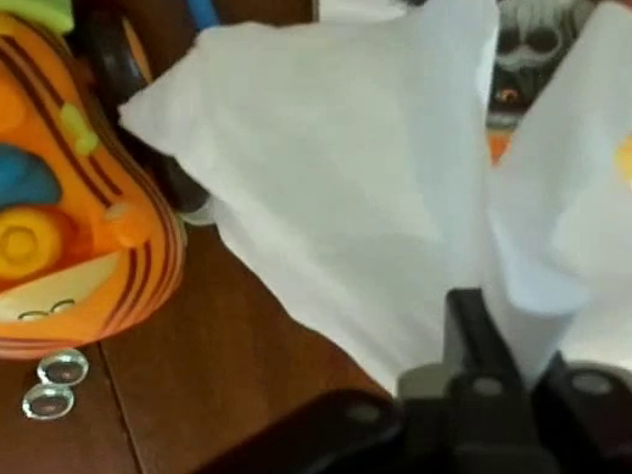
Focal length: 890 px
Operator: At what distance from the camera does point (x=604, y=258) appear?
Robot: roughly 14.9 cm
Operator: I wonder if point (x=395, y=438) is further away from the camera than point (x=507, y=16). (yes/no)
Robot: no
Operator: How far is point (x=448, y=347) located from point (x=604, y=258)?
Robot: roughly 3.1 cm
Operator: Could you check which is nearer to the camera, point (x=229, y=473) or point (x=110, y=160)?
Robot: point (x=229, y=473)
